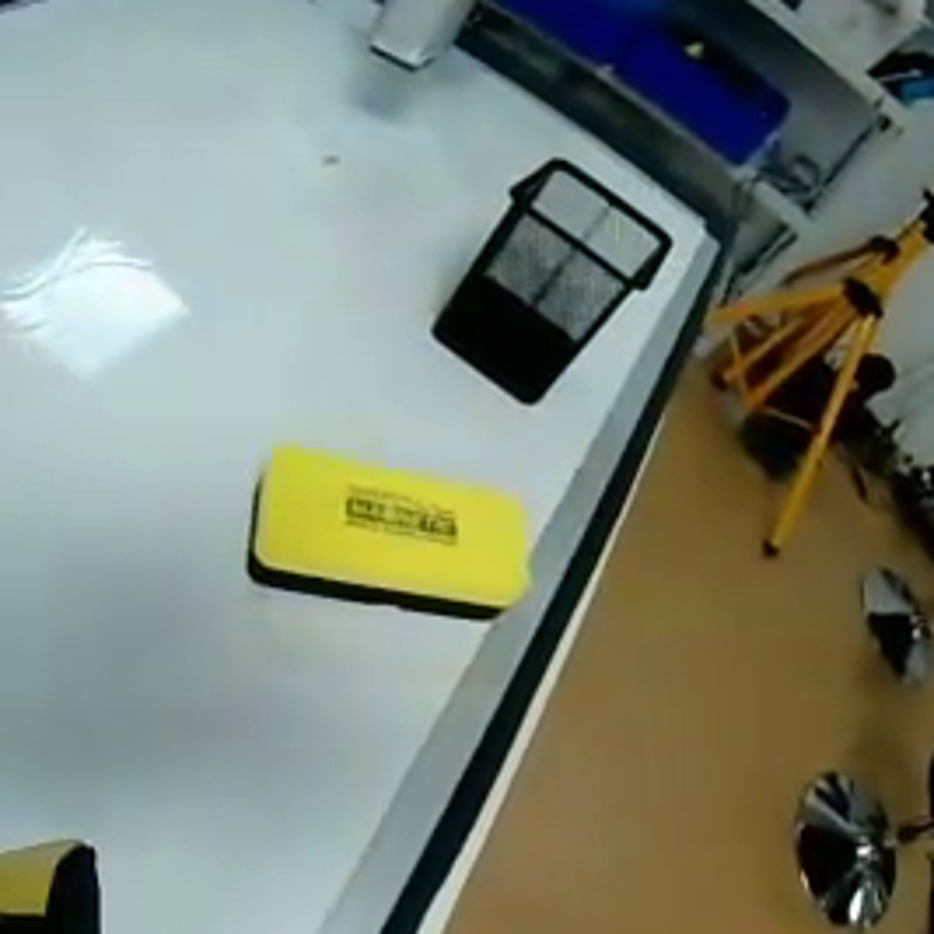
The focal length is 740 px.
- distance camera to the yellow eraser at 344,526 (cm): 26.9
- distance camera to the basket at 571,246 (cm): 32.1
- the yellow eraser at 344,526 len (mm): 109
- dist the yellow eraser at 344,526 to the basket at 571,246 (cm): 16.7
